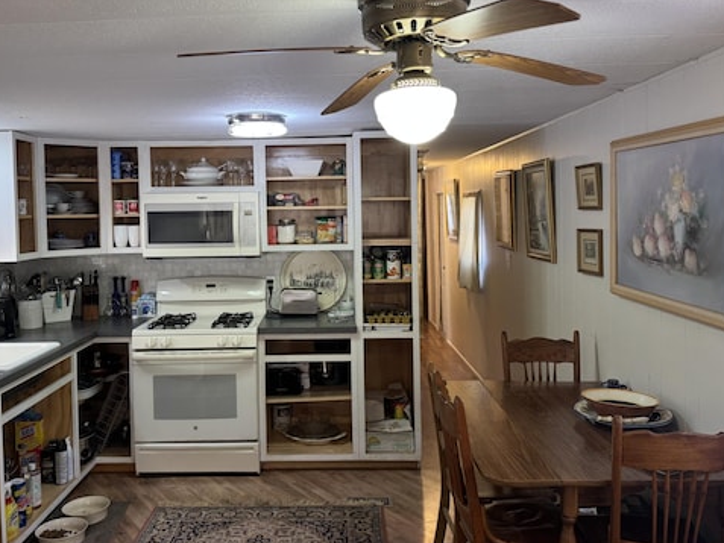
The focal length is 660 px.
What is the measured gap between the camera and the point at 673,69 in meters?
2.52

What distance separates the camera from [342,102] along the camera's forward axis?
6.30 ft

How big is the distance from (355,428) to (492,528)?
6.01 feet

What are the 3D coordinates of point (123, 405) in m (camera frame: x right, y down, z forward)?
(-1.59, 0.89, 4.33)

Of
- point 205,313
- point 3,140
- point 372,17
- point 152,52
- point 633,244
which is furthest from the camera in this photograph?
point 205,313

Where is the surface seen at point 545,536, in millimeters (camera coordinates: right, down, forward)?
(645, 933, 2415)

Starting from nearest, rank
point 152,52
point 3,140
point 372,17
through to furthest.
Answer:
point 372,17
point 152,52
point 3,140

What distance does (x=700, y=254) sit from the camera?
241cm

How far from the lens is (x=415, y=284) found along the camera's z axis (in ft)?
13.9

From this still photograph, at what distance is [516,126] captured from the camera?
4.23 m

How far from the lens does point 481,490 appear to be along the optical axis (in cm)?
248

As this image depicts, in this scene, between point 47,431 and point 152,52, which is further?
point 47,431

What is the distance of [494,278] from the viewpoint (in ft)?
18.6

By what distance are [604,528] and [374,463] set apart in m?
1.98

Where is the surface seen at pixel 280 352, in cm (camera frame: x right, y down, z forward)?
(-57, 56, 456)

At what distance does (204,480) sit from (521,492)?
2.20 metres

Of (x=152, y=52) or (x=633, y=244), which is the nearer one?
(x=152, y=52)

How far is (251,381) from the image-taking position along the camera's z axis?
404 centimetres

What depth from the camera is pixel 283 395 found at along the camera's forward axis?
4.24 m

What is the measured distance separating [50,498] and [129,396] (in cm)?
84

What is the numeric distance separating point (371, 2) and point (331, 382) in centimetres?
329

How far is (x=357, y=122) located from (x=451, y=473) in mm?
2154

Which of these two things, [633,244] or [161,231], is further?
[161,231]
